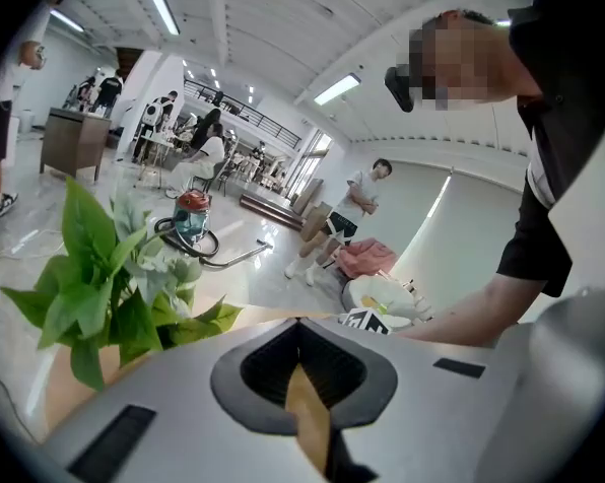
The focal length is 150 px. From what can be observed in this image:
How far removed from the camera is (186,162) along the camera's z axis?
64.19 inches

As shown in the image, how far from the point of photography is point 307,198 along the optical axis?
4550 millimetres

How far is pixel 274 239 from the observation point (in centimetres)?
251.6

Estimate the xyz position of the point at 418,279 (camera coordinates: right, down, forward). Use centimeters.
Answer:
(169.5, 54.8, 191.2)

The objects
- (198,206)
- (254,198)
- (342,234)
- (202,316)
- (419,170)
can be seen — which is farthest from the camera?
(254,198)

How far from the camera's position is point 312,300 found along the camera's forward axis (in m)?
1.539

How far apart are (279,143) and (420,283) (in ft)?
20.032

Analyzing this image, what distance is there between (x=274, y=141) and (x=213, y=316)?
6.438 m

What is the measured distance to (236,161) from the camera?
5.204 metres

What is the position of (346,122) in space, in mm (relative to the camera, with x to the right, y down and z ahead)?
(1059, -2802, 3024)

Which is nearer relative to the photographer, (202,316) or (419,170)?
(202,316)

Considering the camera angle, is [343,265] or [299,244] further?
[299,244]

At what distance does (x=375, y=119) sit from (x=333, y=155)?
2.251 metres

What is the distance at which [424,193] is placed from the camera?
218.5 centimetres

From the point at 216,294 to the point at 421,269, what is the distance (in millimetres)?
2544

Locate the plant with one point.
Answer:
[106, 277]

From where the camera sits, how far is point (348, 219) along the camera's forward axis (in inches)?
67.99

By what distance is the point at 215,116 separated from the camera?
1997 mm
